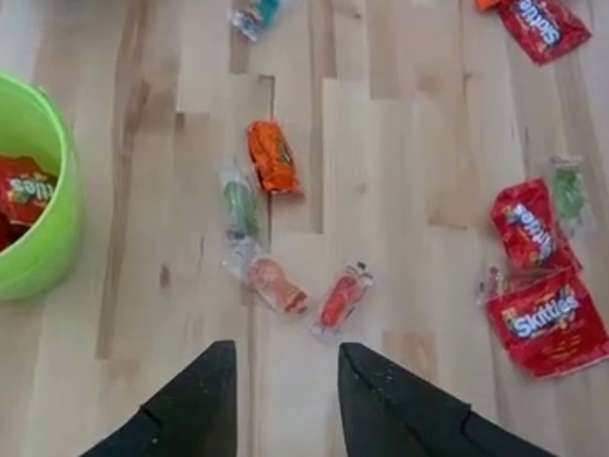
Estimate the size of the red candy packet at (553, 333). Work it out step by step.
Real size ≈ 7.3 cm
Opposite edges: (532, 284), (570, 373)
Size in pixels = sqrt((570 - 532)^2 + (373 - 284)^2) = 97 px
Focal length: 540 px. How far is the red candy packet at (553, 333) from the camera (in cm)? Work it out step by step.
Depth = focal length * real size / size in pixels = 540 * 7.3 / 97 = 40.6 cm
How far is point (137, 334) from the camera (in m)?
0.42
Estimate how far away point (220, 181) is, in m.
0.46
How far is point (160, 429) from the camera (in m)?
0.07
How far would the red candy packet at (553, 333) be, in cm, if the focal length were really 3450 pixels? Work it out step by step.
Depth = focal length * real size / size in pixels = 3450 * 7.3 / 97 = 259.6 cm
